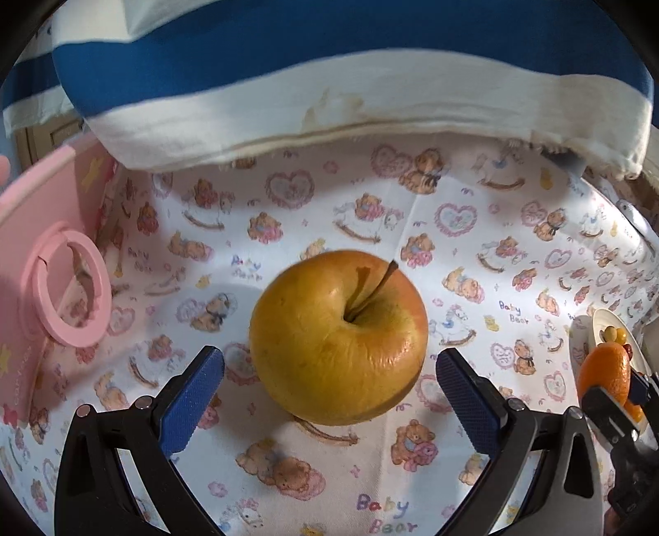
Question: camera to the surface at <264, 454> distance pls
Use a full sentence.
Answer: From the viewpoint of this photo, the surface at <264, 454> is 110 millimeters away.

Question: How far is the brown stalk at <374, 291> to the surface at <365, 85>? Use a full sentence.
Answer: distance from the brown stalk at <374, 291> to the surface at <365, 85> is roughly 94 millimeters

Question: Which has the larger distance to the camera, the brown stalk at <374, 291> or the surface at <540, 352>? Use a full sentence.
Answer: Seen from the camera, of the brown stalk at <374, 291> and the surface at <540, 352> the further one is the surface at <540, 352>.

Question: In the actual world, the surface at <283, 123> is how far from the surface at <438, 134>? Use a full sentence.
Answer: The distance from the surface at <283, 123> to the surface at <438, 134> is 102 millimeters.

